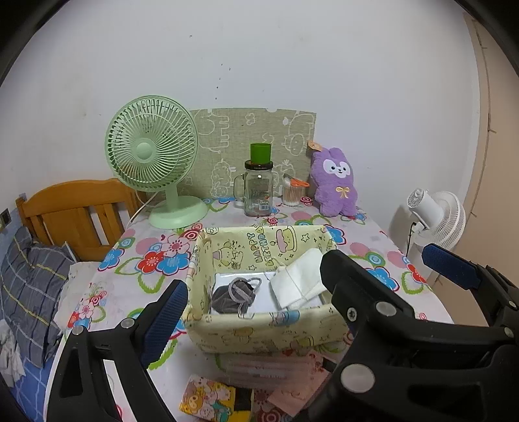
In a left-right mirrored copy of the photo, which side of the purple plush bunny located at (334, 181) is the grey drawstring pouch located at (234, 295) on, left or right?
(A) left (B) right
(B)
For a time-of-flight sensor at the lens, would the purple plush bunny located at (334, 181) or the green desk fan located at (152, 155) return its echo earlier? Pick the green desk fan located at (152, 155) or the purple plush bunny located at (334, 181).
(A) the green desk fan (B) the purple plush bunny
(A)
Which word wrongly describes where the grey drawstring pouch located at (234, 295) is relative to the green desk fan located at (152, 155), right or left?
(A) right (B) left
(B)
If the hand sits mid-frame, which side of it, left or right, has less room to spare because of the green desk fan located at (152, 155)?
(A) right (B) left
(B)
